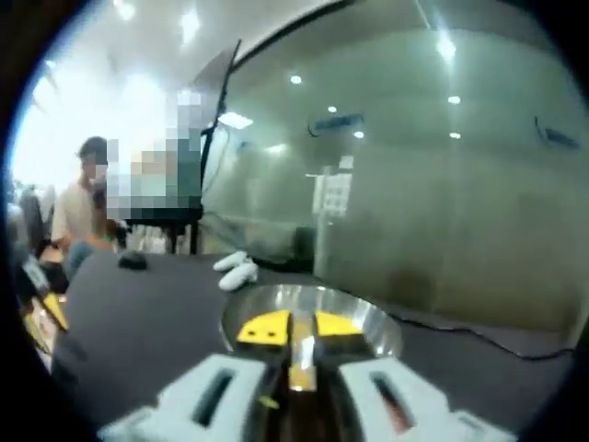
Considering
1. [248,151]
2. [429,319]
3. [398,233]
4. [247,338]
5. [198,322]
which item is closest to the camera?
[247,338]

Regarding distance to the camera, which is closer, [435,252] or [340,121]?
[435,252]

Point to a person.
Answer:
(77,198)

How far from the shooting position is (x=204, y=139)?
74.8 cm

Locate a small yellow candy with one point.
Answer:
(302, 372)

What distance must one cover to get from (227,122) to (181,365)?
147.9 centimetres

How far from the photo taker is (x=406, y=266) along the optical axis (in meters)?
0.452

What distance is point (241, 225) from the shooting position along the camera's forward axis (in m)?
1.007

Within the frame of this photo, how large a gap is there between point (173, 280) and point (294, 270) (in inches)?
15.89

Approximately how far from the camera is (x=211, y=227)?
1246mm

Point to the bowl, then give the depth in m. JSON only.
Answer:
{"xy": [368, 322], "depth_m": 0.228}

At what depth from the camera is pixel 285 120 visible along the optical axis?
79.4 cm

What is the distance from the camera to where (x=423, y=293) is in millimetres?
409

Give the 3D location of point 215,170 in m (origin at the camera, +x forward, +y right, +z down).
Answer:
(1.262, -0.623, -0.373)

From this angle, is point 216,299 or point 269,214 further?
point 269,214

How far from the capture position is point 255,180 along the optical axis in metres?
0.929

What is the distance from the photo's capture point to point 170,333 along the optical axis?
208 millimetres

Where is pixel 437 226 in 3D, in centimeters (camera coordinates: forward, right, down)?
(39.4, 33.4, 1.1)

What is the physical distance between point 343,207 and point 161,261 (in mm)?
601

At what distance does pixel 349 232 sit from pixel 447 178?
33.5 centimetres
